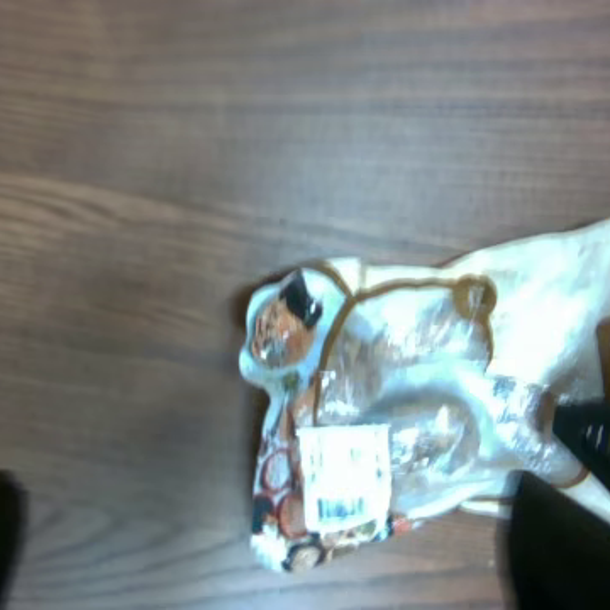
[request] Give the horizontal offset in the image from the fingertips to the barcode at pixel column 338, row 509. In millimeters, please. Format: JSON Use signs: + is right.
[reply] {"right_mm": 39}
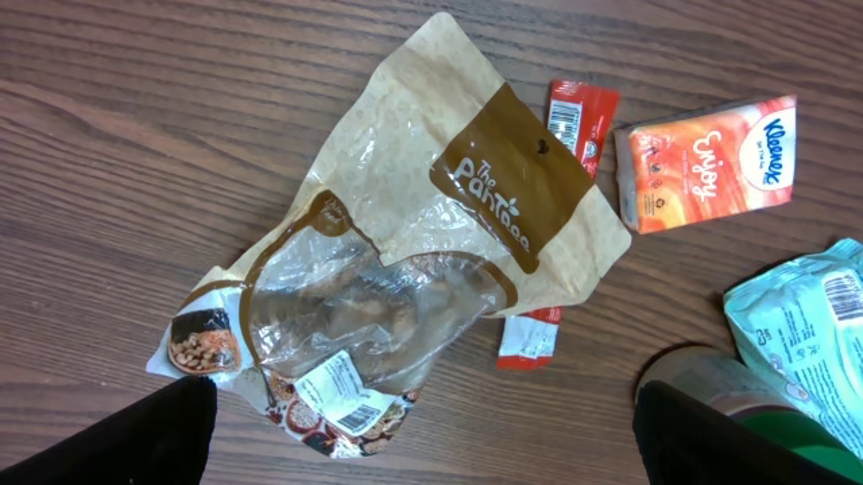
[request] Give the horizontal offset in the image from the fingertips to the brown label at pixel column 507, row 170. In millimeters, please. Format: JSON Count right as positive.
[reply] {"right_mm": 36}
